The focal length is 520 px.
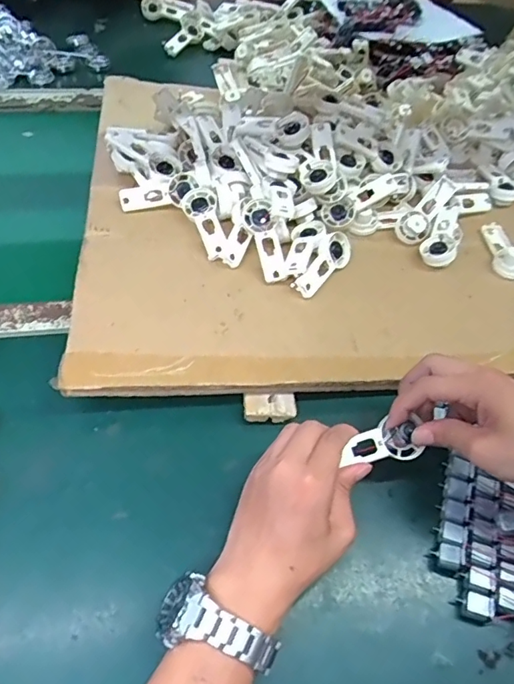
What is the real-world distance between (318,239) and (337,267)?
3.8cm

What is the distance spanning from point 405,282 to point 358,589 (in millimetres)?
347

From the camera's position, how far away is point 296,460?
1.256 feet

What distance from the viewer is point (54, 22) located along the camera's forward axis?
106.3 centimetres

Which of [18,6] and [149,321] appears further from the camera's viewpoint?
[18,6]

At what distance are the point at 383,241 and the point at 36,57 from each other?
654mm

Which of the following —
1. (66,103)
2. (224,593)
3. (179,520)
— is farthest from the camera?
(66,103)

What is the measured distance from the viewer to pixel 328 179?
577 mm

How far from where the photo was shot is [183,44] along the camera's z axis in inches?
36.10

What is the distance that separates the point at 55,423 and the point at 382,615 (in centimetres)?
32.2

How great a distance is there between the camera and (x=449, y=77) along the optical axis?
870 millimetres

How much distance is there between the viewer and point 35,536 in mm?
425

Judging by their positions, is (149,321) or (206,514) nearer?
(206,514)

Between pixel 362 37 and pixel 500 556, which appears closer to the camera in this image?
pixel 500 556

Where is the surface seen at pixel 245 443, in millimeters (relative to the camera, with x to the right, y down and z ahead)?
(-11, 94, 477)

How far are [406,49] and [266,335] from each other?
2.069 feet

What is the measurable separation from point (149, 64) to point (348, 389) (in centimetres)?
77.3

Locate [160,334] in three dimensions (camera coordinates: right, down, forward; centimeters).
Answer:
(-9.3, -0.7, 50.2)

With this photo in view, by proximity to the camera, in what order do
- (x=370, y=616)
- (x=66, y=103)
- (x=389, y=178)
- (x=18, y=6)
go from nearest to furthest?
(x=370, y=616) → (x=389, y=178) → (x=66, y=103) → (x=18, y=6)

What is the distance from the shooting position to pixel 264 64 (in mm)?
838

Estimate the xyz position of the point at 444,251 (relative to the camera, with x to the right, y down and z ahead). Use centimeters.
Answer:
(22.0, -10.7, 60.9)

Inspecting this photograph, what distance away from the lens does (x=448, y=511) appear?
1.462 feet

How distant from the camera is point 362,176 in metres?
0.661
